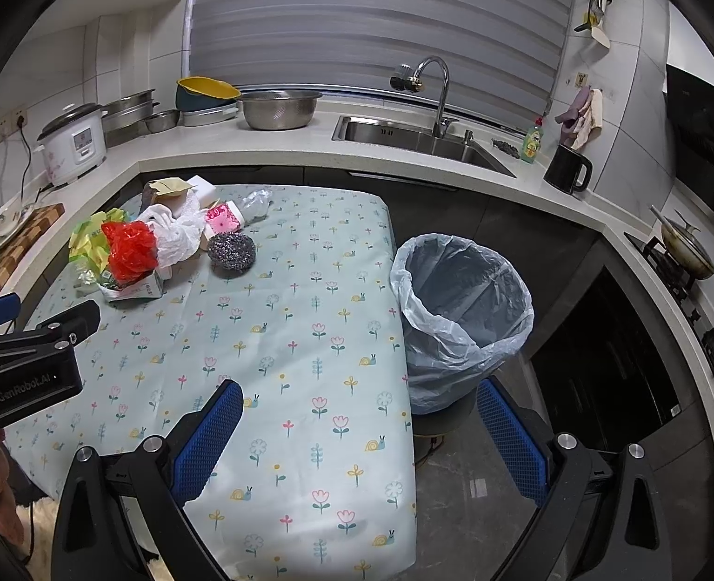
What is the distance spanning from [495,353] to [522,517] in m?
0.957

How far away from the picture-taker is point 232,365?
0.961 feet

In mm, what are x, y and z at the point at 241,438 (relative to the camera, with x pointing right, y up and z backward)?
(-112, -142, -236)

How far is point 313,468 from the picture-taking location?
8.92 inches

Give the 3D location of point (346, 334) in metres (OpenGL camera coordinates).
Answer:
(-0.012, -0.052, -0.342)

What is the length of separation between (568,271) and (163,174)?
1400 millimetres

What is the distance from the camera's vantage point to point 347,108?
39.93 inches

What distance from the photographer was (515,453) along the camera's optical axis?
0.233 feet

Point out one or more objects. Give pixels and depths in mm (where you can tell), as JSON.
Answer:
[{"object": "clear bag", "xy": [462, 306]}, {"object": "black kettle", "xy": [567, 168], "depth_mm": 761}]

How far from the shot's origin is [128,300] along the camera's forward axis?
336mm

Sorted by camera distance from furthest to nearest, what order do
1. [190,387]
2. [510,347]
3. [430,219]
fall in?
[430,219] → [510,347] → [190,387]

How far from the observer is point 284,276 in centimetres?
40.4

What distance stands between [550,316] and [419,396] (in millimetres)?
981

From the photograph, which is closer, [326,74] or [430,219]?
[430,219]

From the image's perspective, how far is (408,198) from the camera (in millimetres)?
728

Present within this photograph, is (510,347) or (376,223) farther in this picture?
(376,223)

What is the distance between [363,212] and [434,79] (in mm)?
900

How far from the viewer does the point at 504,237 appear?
31.73 inches
